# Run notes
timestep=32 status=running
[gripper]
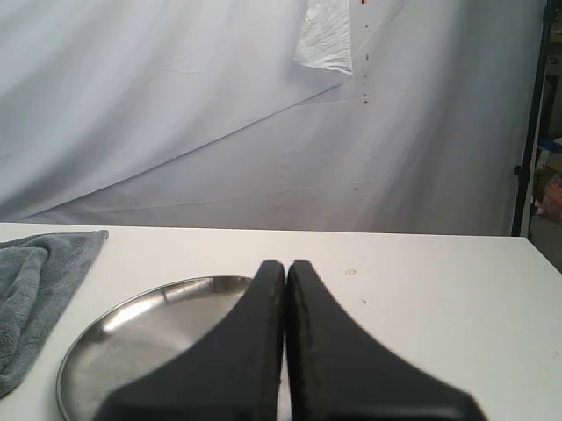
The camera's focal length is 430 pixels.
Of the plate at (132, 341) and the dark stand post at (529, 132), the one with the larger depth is the dark stand post.
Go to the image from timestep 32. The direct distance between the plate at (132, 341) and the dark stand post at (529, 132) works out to 1.155 m.
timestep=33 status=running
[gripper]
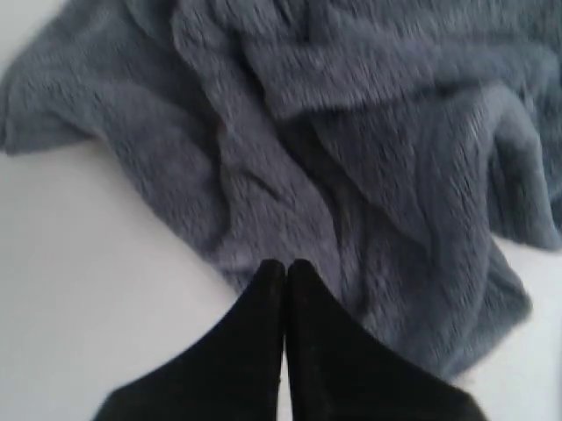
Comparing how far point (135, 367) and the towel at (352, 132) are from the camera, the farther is point (135, 367).
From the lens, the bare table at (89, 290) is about 0.244 m away.
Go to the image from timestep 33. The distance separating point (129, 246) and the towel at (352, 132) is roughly 0.144 m.
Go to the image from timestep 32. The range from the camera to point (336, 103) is 1.196 m.
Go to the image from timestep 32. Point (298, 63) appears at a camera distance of 1.130 m.
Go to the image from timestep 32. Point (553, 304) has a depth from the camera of 0.522 m.
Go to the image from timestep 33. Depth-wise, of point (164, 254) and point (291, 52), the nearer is point (291, 52).
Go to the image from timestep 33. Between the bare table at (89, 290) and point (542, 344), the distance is 0.247 m.
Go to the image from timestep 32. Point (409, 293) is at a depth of 0.545 m.
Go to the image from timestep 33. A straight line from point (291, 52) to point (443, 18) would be 0.058 m long.
